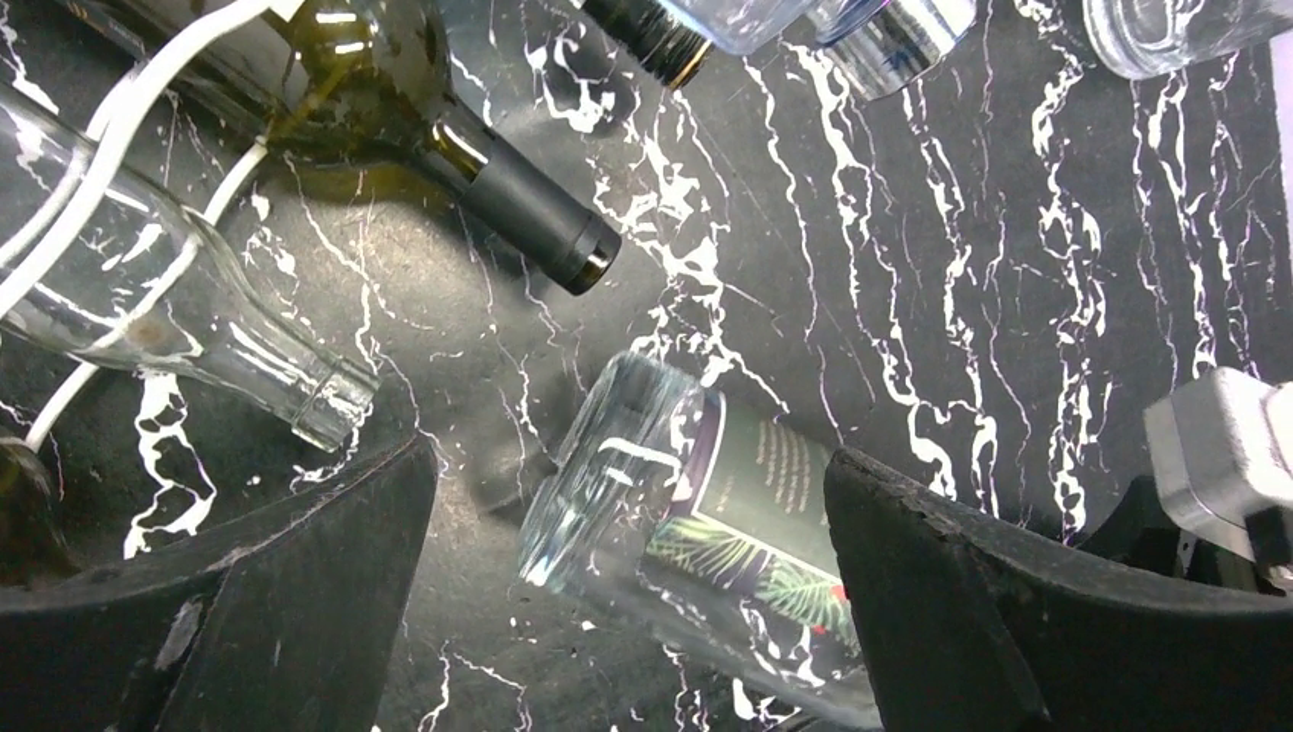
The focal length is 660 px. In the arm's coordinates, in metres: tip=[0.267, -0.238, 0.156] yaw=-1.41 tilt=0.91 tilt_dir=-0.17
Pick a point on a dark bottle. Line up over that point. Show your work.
Dark bottle: pixel (505, 191)
Going straight down, the gripper lands at: (498, 402)
Offset right in the picture ≈ -0.009 m
Offset up in the picture ≈ 0.076 m
Picture right, in the arm's axes = (cos(yaw), sin(yaw)) = (cos(-1.41), sin(-1.41)) = (0.160, -0.987)
Picture up, in the arm's axes = (-sin(yaw), cos(yaw)) = (0.987, 0.160)
Move = offset right · picture right + offset up · picture up = -0.009 · (0.160, -0.987) + 0.076 · (0.987, 0.160) = (0.074, 0.021) m
Target = tip + move = (0.267, -0.238) + (0.074, 0.021) = (0.341, -0.217) m
Length of the move = √(0.074² + 0.021²) = 0.077 m
Lined up before moving (within 0.02 m)? 0.077 ≥ 0.02, so no
